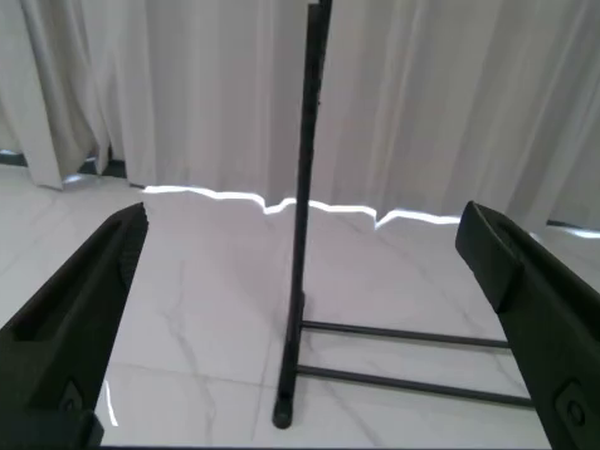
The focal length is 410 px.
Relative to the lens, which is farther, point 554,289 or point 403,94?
point 403,94

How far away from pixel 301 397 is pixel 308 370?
67 millimetres

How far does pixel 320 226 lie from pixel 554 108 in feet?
2.679

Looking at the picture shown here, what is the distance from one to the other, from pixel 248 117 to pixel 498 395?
1.085 m

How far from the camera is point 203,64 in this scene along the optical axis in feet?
4.369

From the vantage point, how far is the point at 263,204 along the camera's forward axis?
1.529 meters

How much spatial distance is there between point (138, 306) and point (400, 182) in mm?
984

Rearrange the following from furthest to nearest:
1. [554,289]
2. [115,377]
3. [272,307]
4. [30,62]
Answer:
1. [30,62]
2. [272,307]
3. [115,377]
4. [554,289]

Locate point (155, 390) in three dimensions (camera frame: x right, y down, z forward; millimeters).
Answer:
(-313, 359, 860)

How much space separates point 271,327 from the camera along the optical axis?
1042mm

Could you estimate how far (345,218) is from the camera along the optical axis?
1.522 metres

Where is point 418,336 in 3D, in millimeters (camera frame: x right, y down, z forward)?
(299, 283, 1055)

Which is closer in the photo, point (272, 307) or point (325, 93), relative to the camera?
point (272, 307)

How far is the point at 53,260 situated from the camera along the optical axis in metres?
1.143

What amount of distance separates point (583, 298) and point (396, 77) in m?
1.267

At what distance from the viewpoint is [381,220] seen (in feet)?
4.999

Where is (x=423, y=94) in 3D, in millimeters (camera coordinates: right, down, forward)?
(397, -421, 1349)

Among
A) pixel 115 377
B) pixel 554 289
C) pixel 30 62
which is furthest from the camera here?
pixel 30 62

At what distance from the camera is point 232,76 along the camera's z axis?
1.339 m

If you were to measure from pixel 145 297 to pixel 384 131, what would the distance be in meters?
0.924

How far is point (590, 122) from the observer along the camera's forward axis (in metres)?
1.317

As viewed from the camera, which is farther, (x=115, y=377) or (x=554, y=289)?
(x=115, y=377)

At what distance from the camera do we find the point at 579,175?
1.440m
